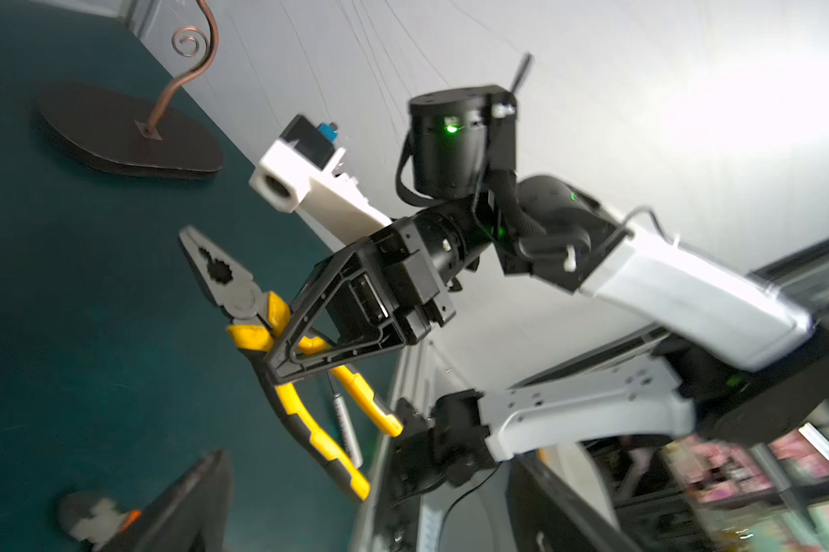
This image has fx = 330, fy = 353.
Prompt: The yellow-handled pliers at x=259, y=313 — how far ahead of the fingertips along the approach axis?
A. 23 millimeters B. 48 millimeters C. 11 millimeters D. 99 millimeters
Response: D

